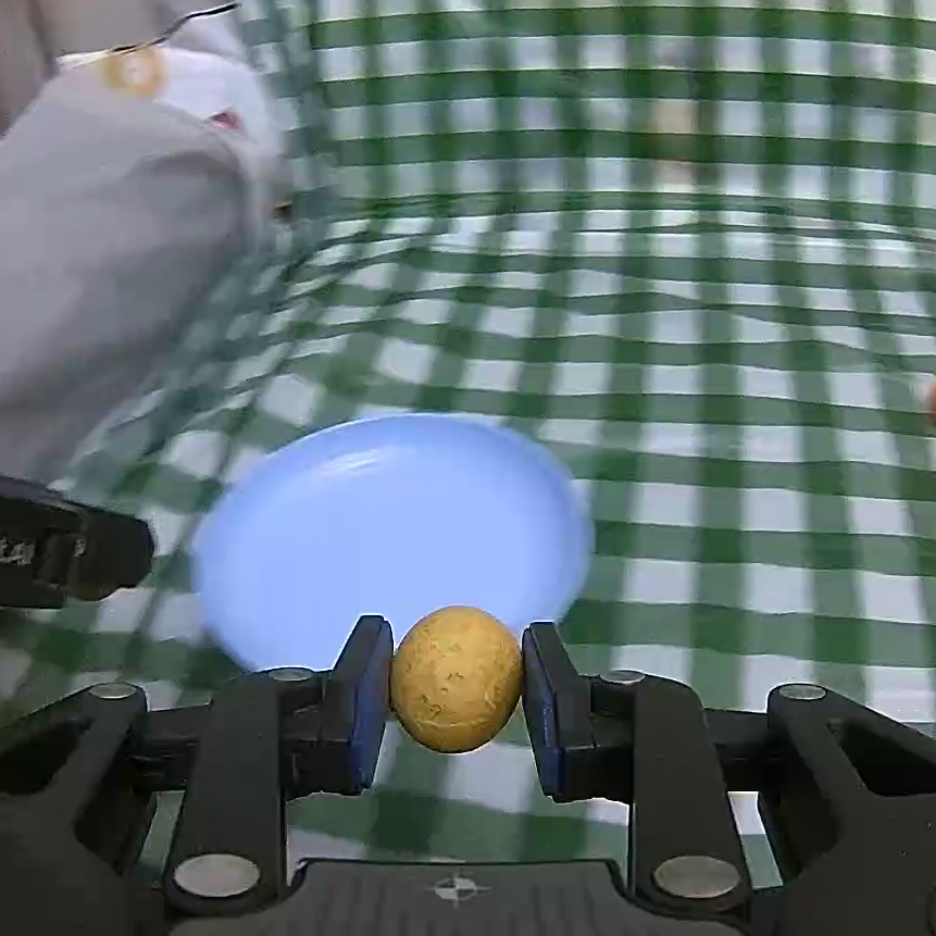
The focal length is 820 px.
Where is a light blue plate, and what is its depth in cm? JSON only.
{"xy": [401, 518], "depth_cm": 44.2}
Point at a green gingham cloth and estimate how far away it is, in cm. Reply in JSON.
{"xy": [722, 105], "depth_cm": 64.0}
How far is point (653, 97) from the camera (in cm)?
65.2
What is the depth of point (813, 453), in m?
0.45
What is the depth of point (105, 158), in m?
0.55
